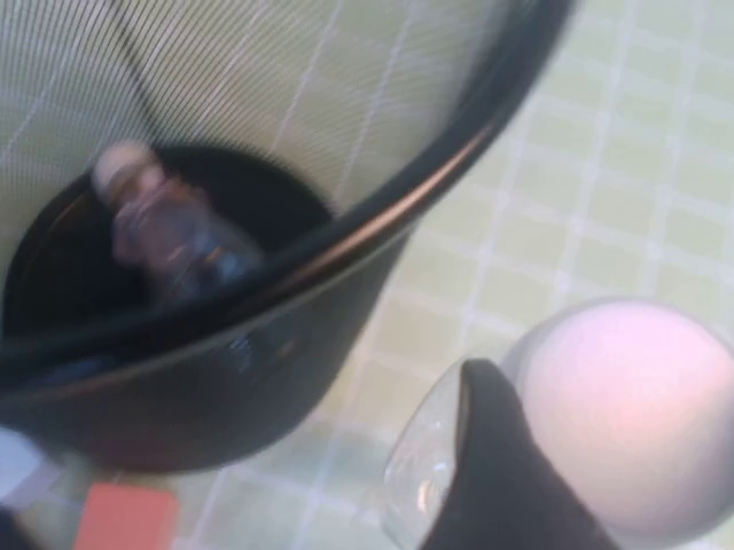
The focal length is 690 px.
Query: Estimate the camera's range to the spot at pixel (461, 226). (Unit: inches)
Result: roughly 17 in
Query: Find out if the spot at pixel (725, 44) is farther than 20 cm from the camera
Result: yes
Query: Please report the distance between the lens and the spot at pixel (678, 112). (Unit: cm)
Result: roughly 49 cm
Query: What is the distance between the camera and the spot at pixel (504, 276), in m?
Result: roughly 0.43 m
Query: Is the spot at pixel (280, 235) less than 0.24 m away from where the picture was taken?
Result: no
